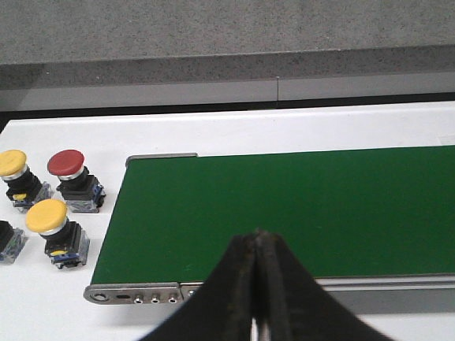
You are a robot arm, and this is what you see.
**Distance, please: fingertips to the yellow button near [46, 216].**
The gap is 31.9 cm.

